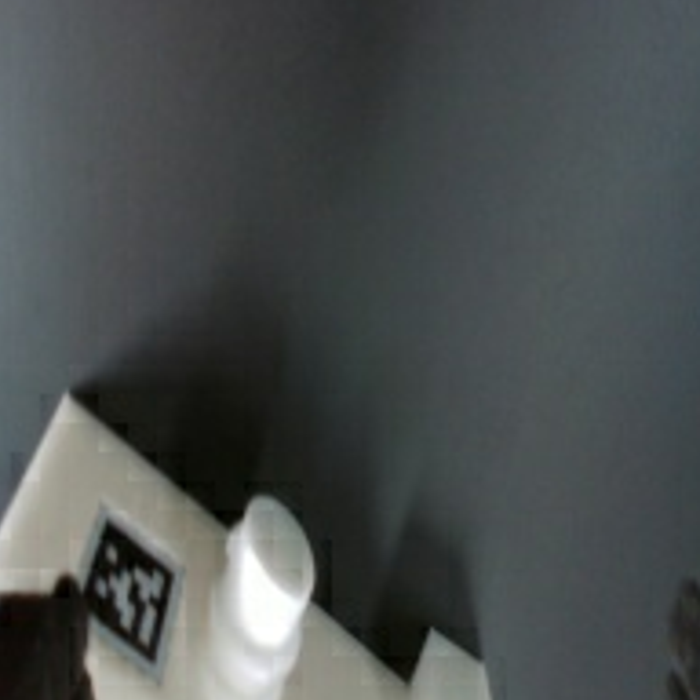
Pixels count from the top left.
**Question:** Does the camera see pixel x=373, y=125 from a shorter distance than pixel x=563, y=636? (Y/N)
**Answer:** Y.

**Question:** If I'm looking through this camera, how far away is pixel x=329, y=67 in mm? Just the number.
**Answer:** 147

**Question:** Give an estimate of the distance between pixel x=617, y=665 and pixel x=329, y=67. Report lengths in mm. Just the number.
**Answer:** 148

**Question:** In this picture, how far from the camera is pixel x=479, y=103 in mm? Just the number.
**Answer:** 151

